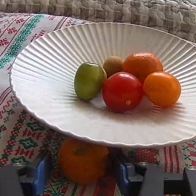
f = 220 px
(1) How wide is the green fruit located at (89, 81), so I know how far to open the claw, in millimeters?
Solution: ~27 millimeters
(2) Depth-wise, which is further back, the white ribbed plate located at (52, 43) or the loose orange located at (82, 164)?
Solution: the white ribbed plate
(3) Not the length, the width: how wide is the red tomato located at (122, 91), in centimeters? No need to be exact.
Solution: ~4 centimeters
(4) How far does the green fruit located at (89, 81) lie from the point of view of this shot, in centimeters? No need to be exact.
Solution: ~20 centimeters
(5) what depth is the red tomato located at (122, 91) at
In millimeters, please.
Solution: ~187 millimeters
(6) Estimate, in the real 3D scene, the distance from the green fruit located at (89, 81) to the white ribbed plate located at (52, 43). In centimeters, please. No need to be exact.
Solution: ~9 centimeters
